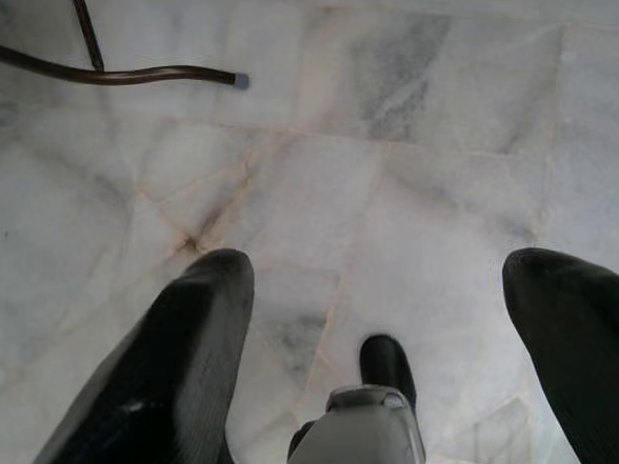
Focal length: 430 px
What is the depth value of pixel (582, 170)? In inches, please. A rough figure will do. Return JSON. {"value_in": 25}
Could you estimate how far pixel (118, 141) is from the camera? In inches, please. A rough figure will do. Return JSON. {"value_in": 33}
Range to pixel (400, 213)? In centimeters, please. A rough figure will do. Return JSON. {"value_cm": 68}
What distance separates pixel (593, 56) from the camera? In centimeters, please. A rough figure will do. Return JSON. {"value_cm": 68}
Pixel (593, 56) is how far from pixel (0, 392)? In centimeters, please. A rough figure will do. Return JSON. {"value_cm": 117}
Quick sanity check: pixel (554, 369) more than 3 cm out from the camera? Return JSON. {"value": true}
